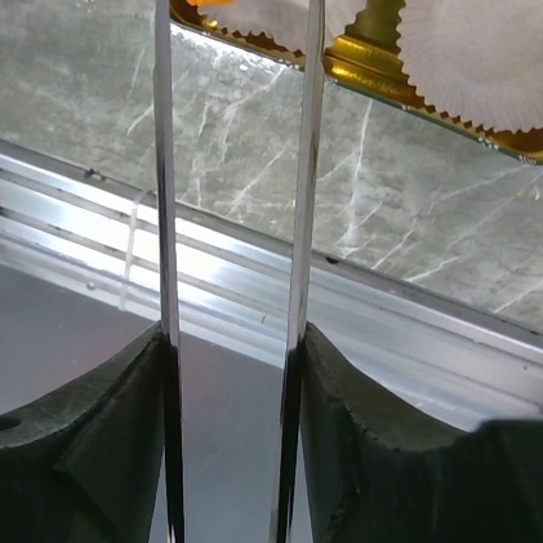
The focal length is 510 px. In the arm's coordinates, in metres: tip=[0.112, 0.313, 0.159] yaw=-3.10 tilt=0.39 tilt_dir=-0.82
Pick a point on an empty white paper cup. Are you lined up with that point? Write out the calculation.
Empty white paper cup: pixel (513, 36)
Where the gripper would land: (315, 159)
Error right in the picture: about 0.080 m
Error up in the picture: about 0.063 m
Picture right, in the arm's axes = (cos(yaw), sin(yaw)) = (cos(-3.10), sin(-3.10)) = (-0.999, -0.042)
Picture up, in the arm's axes = (-sin(yaw), cos(yaw)) = (0.042, -0.999)
Move = error right * picture right + error up * picture up = 0.080 * (-0.999, -0.042) + 0.063 * (0.042, -0.999) = (-0.077, -0.066) m
Goal = tip + move = (0.112, 0.313) + (-0.077, -0.066) = (0.035, 0.247) m
Distance to move = sqrt((-0.077)^2 + (-0.066)^2) = 0.101 m
Lined up (within 0.02 m)? 0.101 >= 0.02, so no
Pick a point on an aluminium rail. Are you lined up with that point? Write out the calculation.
Aluminium rail: pixel (218, 262)
Where the gripper would land: (315, 159)
Error right in the picture: about -0.058 m
Error up in the picture: about -0.075 m
Picture right, in the arm's axes = (cos(yaw), sin(yaw)) = (cos(-3.10), sin(-3.10)) = (-0.999, -0.042)
Picture up, in the arm's axes = (-sin(yaw), cos(yaw)) = (0.042, -0.999)
Move = error right * picture right + error up * picture up = -0.058 * (-0.999, -0.042) + (-0.075) * (0.042, -0.999) = (0.055, 0.077) m
Goal = tip + move = (0.112, 0.313) + (0.055, 0.077) = (0.167, 0.390) m
Distance to move = sqrt(0.055^2 + 0.077^2) = 0.095 m
Lined up (within 0.02 m)? 0.095 >= 0.02, so no
